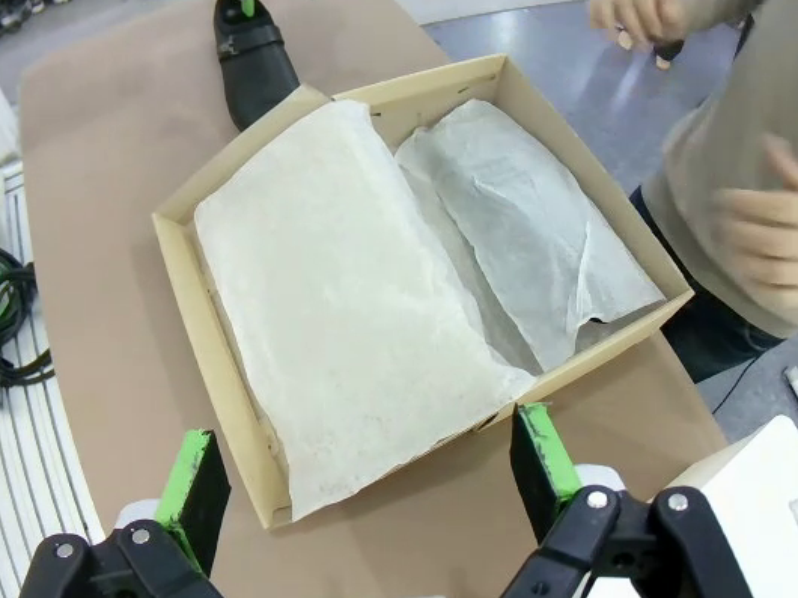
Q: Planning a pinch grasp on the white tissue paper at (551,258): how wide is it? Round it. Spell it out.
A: Thirteen centimetres
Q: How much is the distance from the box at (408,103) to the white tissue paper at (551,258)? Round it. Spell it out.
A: Twenty-two centimetres
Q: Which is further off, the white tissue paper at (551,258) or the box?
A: The box
